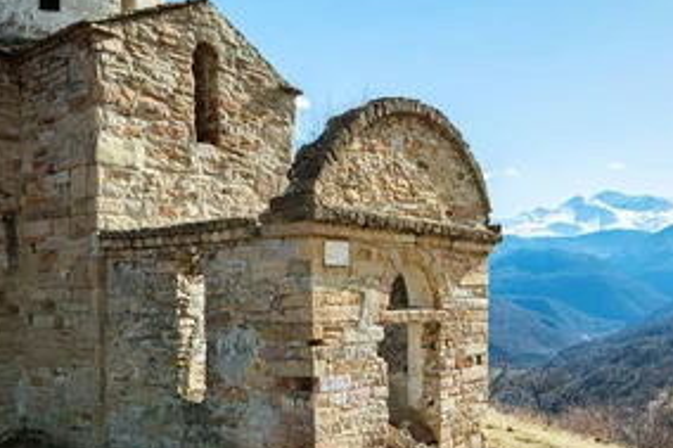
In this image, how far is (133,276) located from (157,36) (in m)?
3.60

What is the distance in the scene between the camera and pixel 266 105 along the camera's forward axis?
469 inches

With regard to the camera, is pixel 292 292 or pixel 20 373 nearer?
pixel 292 292

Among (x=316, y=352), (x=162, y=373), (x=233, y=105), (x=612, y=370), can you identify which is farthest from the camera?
(x=612, y=370)

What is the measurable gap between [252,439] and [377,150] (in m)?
4.24

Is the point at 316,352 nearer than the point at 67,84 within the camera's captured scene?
Yes

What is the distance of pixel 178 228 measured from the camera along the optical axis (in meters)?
8.40

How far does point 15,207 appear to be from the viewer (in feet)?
33.8

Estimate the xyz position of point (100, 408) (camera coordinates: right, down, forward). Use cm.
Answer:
(-317, 249, 913)

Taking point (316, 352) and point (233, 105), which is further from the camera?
point (233, 105)

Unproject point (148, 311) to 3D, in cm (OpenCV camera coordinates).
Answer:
(-240, 113, 882)

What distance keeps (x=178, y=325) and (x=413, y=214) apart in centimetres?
381

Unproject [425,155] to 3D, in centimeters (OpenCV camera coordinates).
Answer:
(130, -98, 1057)

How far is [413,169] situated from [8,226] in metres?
5.98

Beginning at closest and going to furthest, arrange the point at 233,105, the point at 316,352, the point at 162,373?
the point at 316,352 < the point at 162,373 < the point at 233,105

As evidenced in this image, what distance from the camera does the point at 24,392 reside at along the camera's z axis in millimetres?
10005

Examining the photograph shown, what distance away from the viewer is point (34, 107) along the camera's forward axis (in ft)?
33.9

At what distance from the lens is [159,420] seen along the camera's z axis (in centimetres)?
859

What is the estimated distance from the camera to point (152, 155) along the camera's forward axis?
10.1 metres

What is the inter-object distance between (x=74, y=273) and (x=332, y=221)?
13.4 ft

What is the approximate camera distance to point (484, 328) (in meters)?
10.4

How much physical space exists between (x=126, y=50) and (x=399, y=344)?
5.94m

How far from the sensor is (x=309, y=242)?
741 centimetres
